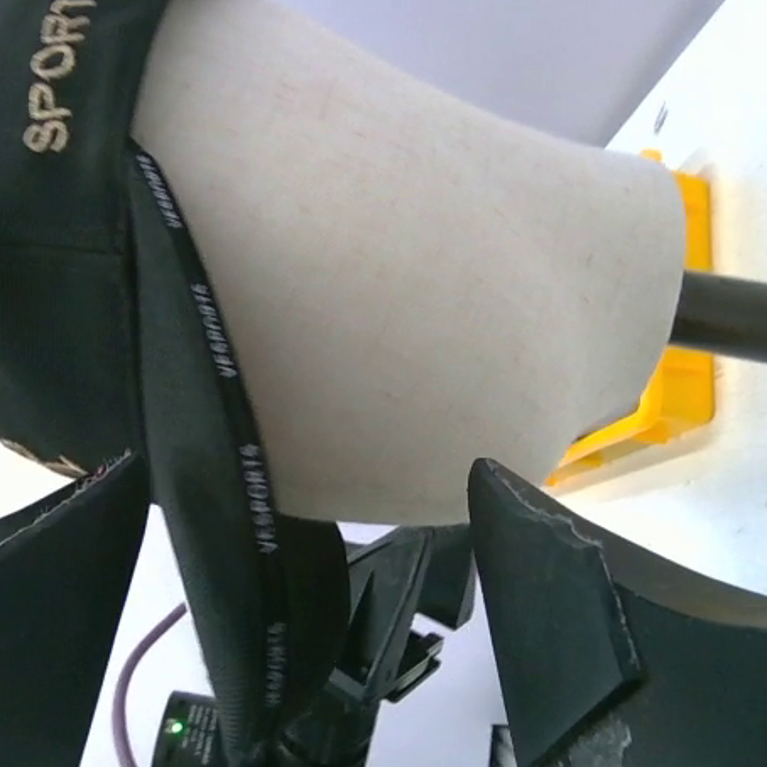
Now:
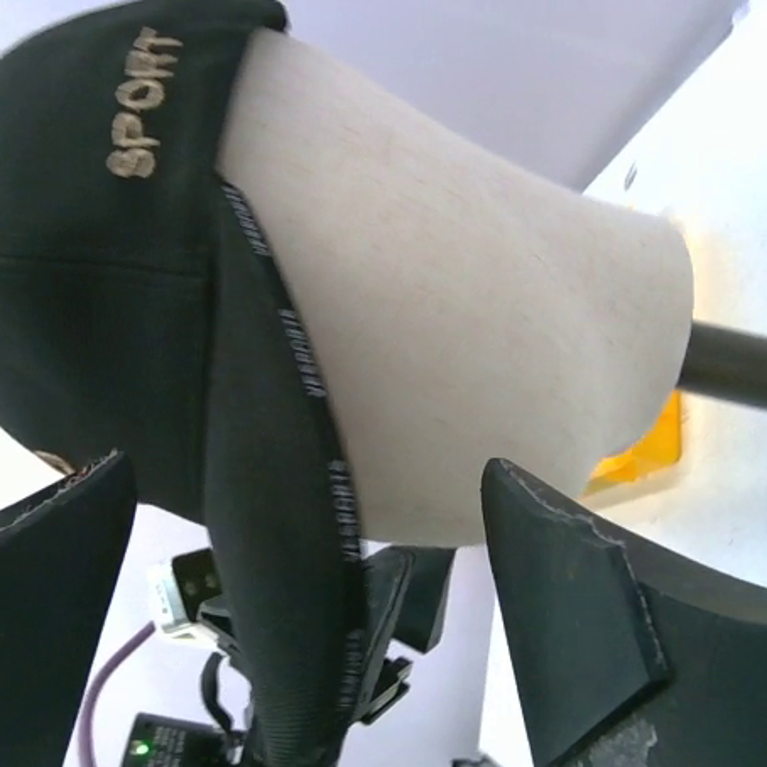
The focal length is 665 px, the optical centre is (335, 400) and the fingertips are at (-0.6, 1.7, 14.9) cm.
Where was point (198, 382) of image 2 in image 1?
[131, 366]
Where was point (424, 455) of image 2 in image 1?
[376, 431]
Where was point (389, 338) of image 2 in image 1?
[327, 308]
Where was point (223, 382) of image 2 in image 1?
[151, 365]
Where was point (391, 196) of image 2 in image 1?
[324, 154]
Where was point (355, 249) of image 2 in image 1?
[281, 213]
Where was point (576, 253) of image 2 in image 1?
[546, 203]
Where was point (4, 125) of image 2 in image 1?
out of view
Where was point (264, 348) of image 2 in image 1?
[180, 328]
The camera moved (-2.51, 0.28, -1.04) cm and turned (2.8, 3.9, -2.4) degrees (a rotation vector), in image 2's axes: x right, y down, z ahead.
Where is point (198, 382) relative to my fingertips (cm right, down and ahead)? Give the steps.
Same point in image 1: (131, 366)
Lens distortion: small
With the camera's turn undone = (131, 366) rotated by (-2.8, -3.9, 2.4) degrees = (82, 388)
Parallax in x = 82 − 198 = -116 px
Pixels from centre = 82 − 335 = -253 px
Depth = (focal length × move right − pixels from centre × move ahead) ÷ parallax = (665 × (-2.51) − (-253) × (-1.04)) ÷ (-116) = (-1669.15 − 263.12) ÷ (-116) = -1932.27 ÷ (-116) = 16.7 cm
Right of the camera = (x − centre x) × depth ÷ focal length = (198 − 335) × 16.7 ÷ 665 = -3.4 cm
Down from the camera = (y − centre y) × depth ÷ focal length = (382 − 400) × 16.7 ÷ 665 = -0.5 cm
From the fingertips = (right, down, depth) − fingertips = (-3.4, -0.5, 16.7) − (-0.6, 1.7, 14.9) = (-2.8, -2.2, 1.8) cm
Between the fingers? no
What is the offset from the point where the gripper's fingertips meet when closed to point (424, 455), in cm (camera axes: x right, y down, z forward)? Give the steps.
Same point in image 1: (376, 431)
Lens distortion: small
With the camera's turn undone = (376, 431) rotated by (-2.8, -3.9, 2.4) degrees = (329, 464)
Parallax in x = 329 − 424 = -95 px
Pixels from centre = 329 − 335 = -6 px
Depth = (focal length × move right − pixels from centre × move ahead) ÷ parallax = (665 × (-2.51) − (-6) × (-1.04)) ÷ (-95) = (-1669.15 − 6.24) ÷ (-95) = -1675.39 ÷ (-95) = 17.6 cm
Right of the camera = (x − centre x) × depth ÷ focal length = (424 − 335) × 17.6 ÷ 665 = 2.4 cm
Down from the camera = (y − centre y) × depth ÷ focal length = (455 − 400) × 17.6 ÷ 665 = 1.5 cm
From the fingertips = (right, down, depth) − fingertips = (2.4, 1.5, 17.6) − (-0.6, 1.7, 14.9) = (3.0, -0.2, 2.7) cm
Between the fingers? no
